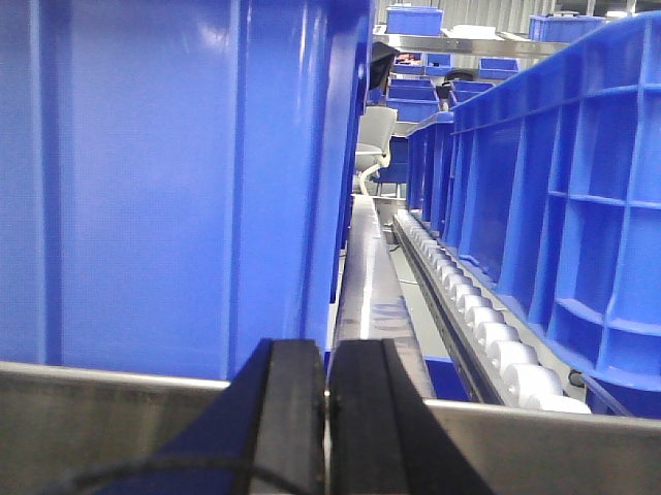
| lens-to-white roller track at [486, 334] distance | 36.9 centimeters. |
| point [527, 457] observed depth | 19.6 centimeters. |
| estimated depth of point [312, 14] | 19.2 centimeters. |
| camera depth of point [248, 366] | 9.6 centimeters. |
